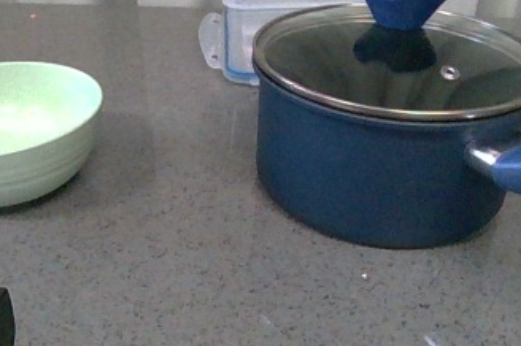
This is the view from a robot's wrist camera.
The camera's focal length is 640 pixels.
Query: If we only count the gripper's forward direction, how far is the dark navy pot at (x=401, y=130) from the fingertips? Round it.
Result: The dark navy pot at (x=401, y=130): 0.20 metres.
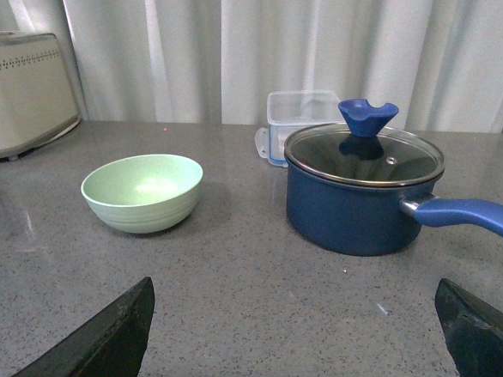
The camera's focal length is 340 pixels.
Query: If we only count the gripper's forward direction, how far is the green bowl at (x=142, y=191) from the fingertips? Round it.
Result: The green bowl at (x=142, y=191): 0.31 metres.
